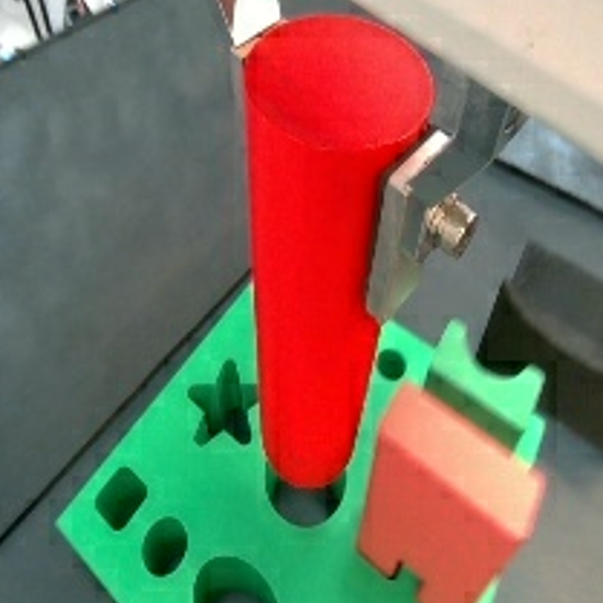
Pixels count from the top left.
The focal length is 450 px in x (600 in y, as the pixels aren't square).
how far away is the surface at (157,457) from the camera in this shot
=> 29.7 centimetres
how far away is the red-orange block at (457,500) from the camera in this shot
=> 18.0 centimetres
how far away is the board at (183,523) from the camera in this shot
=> 27.3 centimetres
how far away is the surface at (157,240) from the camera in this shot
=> 39.6 centimetres
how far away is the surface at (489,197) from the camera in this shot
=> 52.3 centimetres
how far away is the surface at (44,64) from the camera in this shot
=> 35.3 centimetres
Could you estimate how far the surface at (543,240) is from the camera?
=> 48.4 centimetres
